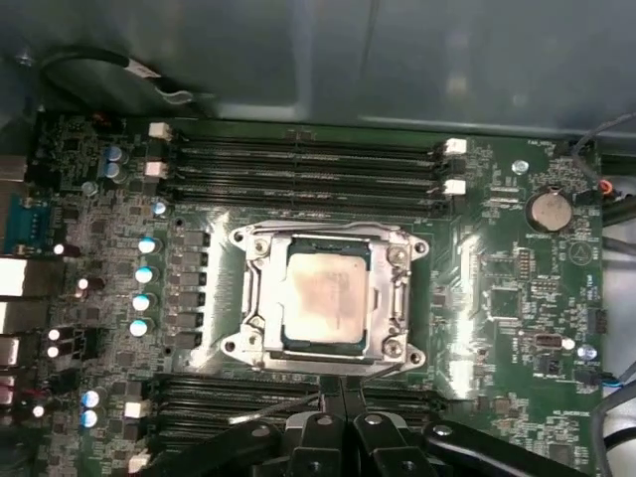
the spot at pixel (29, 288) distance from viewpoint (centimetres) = 18.0
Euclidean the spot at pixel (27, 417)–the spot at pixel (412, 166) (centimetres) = 23.4
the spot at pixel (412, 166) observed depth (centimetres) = 20.5
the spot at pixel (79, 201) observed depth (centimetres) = 20.8
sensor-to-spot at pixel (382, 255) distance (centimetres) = 19.8
